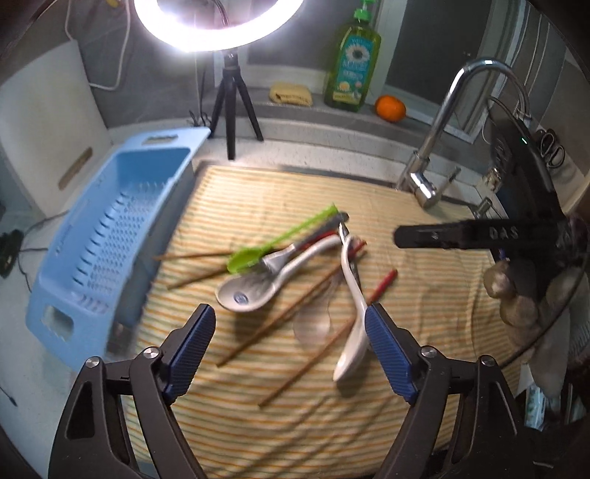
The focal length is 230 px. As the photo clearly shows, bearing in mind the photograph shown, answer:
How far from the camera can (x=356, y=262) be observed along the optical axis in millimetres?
275

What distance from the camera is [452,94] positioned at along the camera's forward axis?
223 millimetres

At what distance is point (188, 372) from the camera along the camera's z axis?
75mm

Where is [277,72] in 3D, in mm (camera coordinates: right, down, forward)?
(-33, -426, 442)

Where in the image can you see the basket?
(92,258)

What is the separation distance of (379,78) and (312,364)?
0.624 m

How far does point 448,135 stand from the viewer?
50.1 centimetres

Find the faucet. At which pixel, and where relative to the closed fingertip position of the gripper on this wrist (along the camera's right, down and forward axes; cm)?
(443, 122), offset (24.5, -23.4, 13.5)

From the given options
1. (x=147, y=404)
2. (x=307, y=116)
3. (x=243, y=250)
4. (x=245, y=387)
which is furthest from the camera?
(x=307, y=116)

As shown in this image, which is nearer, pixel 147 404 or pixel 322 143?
pixel 147 404

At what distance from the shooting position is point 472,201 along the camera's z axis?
469 millimetres

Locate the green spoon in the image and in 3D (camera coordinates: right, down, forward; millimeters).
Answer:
(254, 254), at (-40, 10, 251)

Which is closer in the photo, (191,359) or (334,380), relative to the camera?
(191,359)

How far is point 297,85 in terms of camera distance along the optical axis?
1.405 feet

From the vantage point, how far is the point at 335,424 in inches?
6.58

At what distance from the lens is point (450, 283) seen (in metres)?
0.270

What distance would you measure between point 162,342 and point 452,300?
0.365m

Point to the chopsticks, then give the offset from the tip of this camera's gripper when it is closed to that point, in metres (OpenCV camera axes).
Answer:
[280,321], offset (-0.011, 0.044, 0.096)

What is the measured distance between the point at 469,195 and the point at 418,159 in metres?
0.314

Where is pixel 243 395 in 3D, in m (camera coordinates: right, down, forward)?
(-0.045, 0.141, 0.177)

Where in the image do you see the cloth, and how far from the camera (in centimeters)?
[424,280], 26.9 centimeters

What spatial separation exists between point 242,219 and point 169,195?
0.102 m
